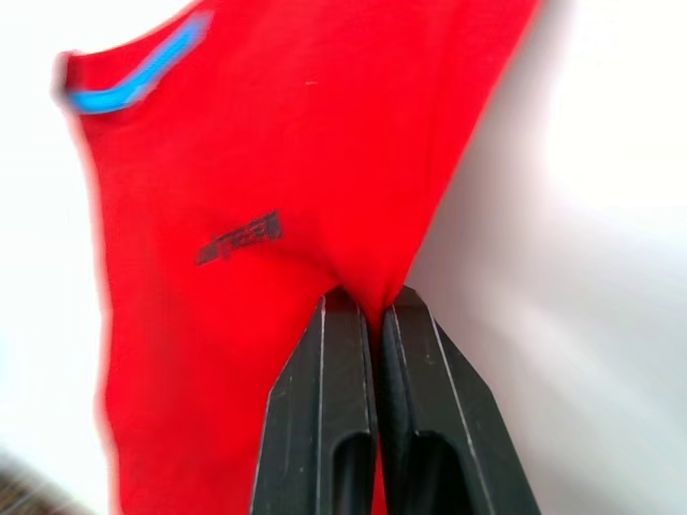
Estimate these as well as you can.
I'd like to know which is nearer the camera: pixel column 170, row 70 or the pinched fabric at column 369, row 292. the pinched fabric at column 369, row 292
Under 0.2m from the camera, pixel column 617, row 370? yes
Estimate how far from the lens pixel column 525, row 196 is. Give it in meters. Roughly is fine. 0.10m
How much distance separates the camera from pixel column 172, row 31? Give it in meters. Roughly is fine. 0.17m
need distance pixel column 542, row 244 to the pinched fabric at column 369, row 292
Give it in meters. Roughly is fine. 0.05m
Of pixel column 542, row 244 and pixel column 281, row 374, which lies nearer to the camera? pixel column 281, row 374
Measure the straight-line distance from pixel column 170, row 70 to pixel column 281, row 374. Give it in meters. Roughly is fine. 0.15m
